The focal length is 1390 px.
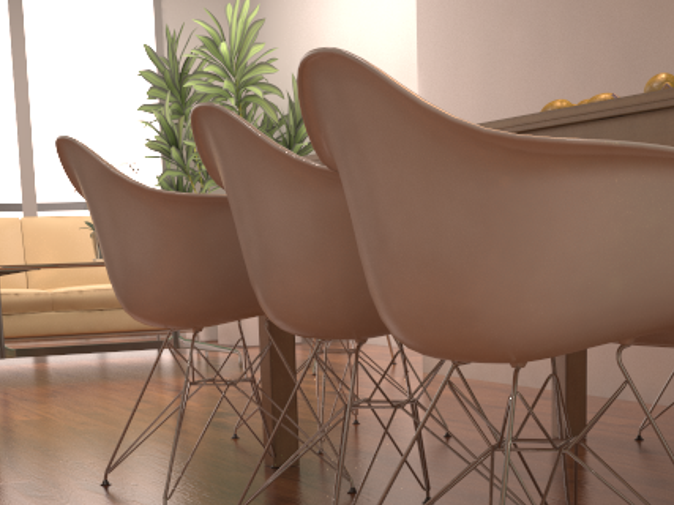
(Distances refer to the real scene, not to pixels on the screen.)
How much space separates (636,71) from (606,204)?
332 cm

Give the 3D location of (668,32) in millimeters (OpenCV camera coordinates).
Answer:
(1126, -729, 4991)

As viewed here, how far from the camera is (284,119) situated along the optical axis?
877cm

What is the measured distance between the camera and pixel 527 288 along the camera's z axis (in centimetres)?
196

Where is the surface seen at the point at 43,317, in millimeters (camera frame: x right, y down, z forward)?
(-1666, 369, 7967)

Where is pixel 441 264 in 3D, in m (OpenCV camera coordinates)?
(0.15, 0.02, 1.99)

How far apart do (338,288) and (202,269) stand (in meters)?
0.66

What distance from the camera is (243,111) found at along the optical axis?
9.37 m

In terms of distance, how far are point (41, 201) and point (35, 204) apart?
5cm

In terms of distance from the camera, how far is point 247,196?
2.71 meters

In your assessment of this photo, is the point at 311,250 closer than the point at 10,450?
Yes

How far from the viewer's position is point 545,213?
6.32ft

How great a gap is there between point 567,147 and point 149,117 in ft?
27.9

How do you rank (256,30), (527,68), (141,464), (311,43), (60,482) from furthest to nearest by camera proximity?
(311,43) > (256,30) > (527,68) > (141,464) > (60,482)

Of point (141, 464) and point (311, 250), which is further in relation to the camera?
point (141, 464)

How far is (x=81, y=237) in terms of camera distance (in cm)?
869

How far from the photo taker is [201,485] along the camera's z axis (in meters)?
3.53

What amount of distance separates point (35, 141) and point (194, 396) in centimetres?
452

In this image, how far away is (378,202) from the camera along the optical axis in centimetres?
207

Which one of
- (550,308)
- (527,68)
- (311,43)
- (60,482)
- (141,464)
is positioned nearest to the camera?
(550,308)

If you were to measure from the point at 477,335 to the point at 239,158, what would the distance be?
834mm

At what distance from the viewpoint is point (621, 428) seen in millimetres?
4395

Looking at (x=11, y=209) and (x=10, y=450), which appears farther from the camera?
(x=11, y=209)
